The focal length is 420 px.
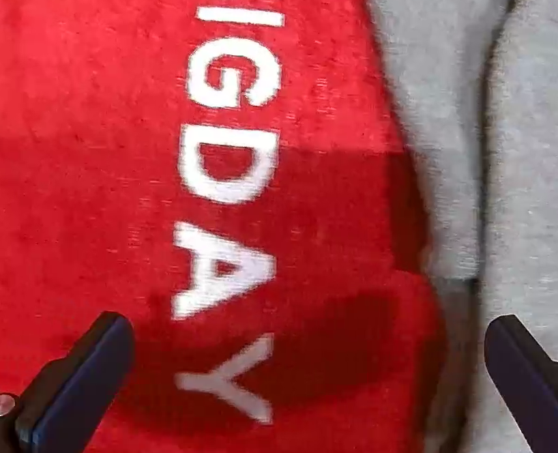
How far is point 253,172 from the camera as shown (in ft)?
0.504

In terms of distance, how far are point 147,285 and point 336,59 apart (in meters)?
0.114

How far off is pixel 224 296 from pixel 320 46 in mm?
105

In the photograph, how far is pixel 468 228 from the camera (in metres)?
0.146

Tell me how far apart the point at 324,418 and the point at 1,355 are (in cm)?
13.7

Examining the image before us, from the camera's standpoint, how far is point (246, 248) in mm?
152

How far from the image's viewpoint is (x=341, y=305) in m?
0.154

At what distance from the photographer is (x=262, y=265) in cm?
15.3

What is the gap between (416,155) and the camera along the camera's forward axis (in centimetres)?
15.6

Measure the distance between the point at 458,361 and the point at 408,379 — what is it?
0.070 ft

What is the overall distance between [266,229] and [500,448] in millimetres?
125

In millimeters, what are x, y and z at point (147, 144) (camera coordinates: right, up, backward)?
(-50, 30, -150)

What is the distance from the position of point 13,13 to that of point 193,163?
119 millimetres

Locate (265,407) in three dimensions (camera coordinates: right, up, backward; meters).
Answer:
(-0.006, -0.070, -0.151)

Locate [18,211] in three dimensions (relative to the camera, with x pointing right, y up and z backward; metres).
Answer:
(-0.106, 0.004, -0.147)

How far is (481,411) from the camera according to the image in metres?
0.129

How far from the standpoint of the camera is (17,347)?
146mm

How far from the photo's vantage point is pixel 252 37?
155 millimetres
